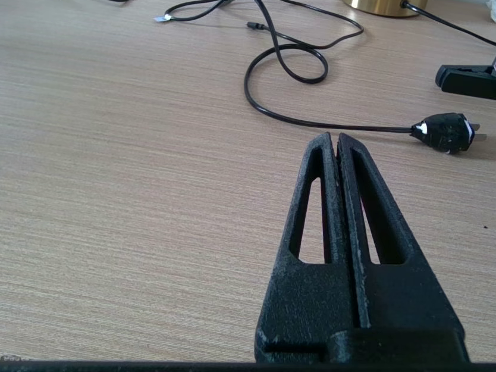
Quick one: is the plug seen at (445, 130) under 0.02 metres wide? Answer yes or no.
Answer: No.
